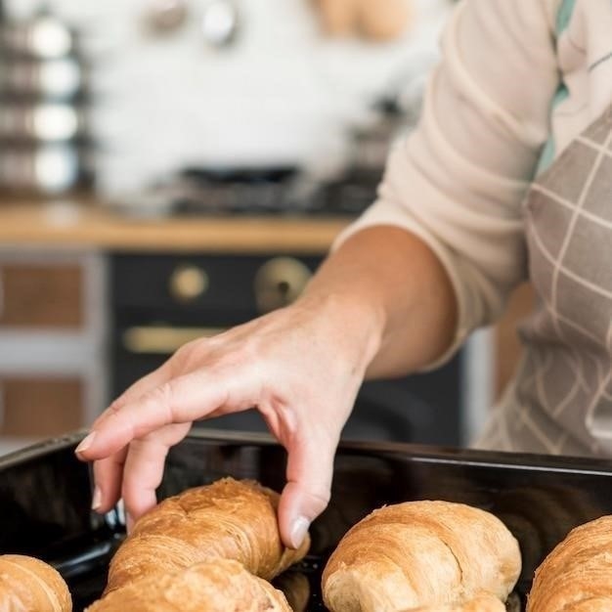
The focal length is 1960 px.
Give me the depth of the blurred stove.
10.8 feet
Give me the depth of pixel (221, 250).
10.3 feet
Give me the depth of pixel (226, 312).
10.4 feet
Give me the depth of pixel (185, 458).
5.7 feet
Give me the depth of pixel (376, 43).
11.7 feet
In the actual world, the blurred stove at (251, 194) is how far from pixel (376, 43)?
1.5 feet
